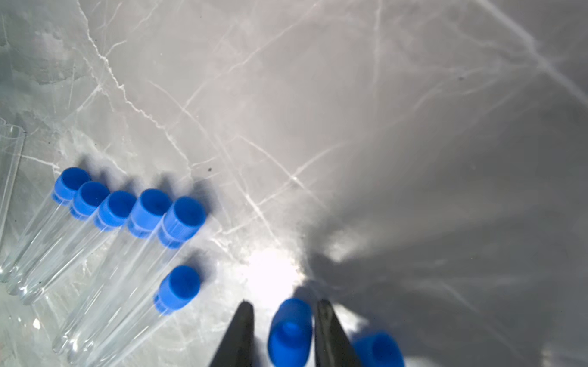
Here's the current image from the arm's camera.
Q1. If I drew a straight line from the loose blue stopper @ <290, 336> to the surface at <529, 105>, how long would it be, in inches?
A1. Around 3.5 inches.

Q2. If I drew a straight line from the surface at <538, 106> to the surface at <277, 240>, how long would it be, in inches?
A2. Around 3.4 inches.

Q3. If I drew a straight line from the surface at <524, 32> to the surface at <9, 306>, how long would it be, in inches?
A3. Around 15.4 inches.

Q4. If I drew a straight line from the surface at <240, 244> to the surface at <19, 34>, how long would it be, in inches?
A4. Around 8.4 inches.

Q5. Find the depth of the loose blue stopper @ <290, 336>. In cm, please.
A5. Its depth is about 9.8 centimetres.

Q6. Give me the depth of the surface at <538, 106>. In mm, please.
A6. About 74 millimetres from the camera.

